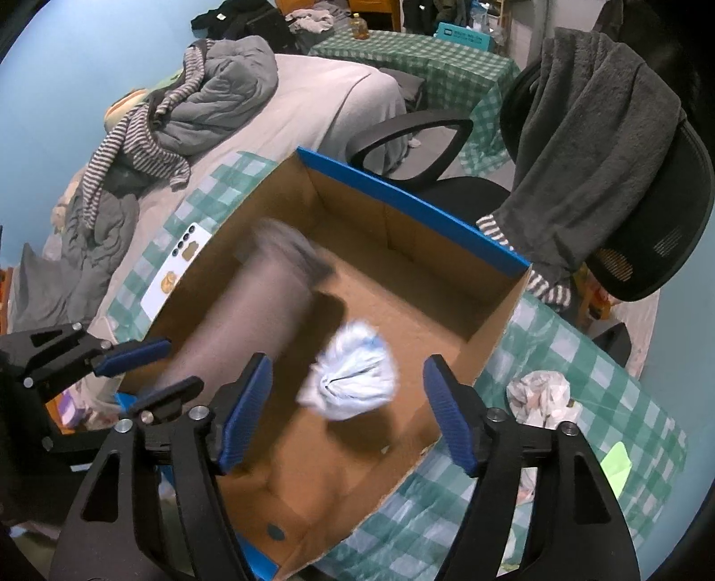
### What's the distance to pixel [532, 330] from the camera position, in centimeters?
Pixel [532, 330] sits about 23.5 cm away.

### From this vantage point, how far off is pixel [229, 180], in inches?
The camera is 15.4 in from pixel [229, 180].

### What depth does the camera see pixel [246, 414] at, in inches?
I'd say 3.1 in.

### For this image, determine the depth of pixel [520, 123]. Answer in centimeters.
Close to 38.0 cm.

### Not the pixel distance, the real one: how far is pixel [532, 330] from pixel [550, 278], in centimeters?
About 27.6 cm.

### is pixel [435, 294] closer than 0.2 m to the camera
no

